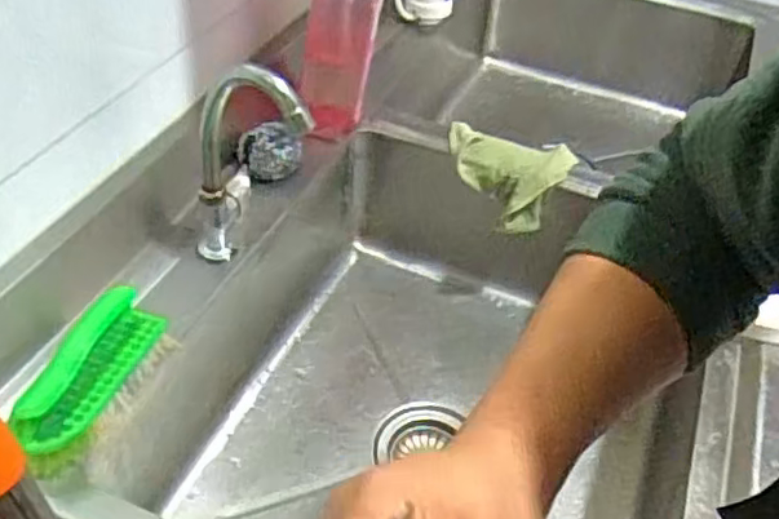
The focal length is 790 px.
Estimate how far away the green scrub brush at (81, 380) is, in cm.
58.3
